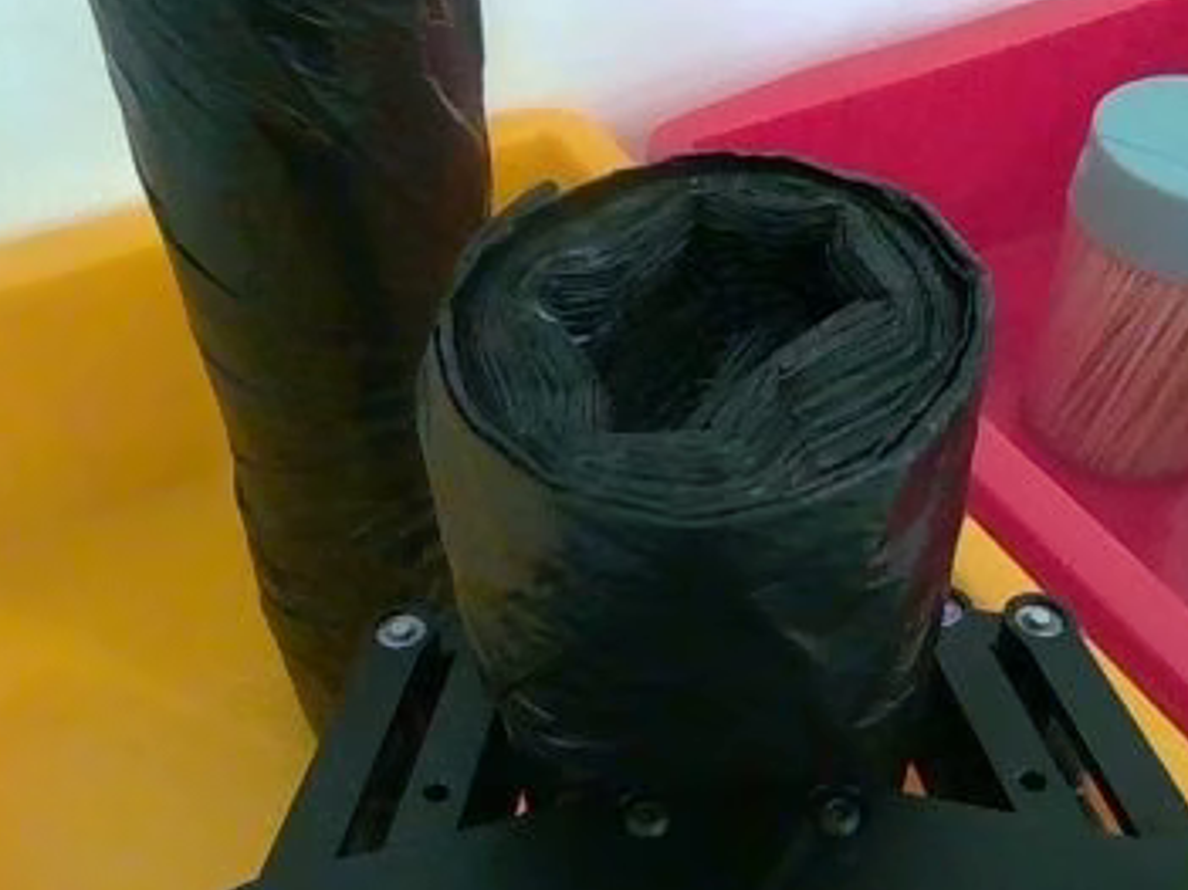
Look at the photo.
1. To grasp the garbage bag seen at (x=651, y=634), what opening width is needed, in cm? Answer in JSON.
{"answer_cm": 4.6}
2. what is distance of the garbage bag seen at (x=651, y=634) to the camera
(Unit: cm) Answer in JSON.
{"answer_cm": 11.3}
